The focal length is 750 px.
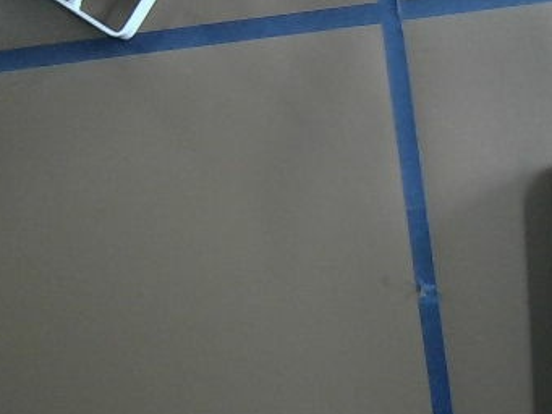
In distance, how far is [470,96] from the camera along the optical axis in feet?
1.12

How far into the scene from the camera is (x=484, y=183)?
0.35m

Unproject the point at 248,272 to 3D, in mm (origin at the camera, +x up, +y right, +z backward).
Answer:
(-31, -13, -358)

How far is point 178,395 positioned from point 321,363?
69 mm

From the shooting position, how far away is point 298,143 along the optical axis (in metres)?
0.35

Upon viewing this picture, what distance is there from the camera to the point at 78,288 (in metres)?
0.36

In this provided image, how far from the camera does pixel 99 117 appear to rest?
0.36m

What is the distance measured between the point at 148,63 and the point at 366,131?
0.10m

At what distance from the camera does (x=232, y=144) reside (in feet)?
1.16

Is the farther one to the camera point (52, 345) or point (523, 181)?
point (52, 345)

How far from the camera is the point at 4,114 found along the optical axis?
35.9cm

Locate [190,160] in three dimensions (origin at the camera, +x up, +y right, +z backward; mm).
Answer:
(22, -39, -355)

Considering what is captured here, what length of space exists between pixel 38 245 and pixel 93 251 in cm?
2.5

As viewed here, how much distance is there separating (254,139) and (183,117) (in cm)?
3.4

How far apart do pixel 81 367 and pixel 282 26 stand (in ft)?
0.61

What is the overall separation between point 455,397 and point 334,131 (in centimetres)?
13.9

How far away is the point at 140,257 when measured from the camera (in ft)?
1.18

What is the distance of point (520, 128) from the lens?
342mm

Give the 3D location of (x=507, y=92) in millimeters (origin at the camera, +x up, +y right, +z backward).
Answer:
(53, 108, -341)

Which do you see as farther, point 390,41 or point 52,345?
point 52,345
